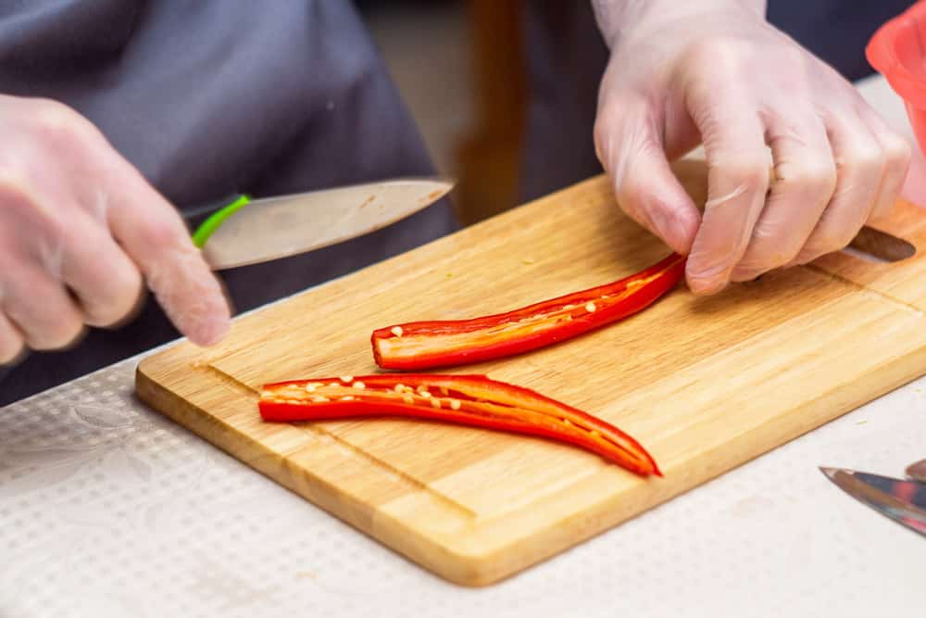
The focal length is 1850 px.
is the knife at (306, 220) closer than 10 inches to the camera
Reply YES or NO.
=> NO
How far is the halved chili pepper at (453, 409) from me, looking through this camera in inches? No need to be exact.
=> approx. 23 inches
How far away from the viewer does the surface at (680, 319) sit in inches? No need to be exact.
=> approx. 25 inches
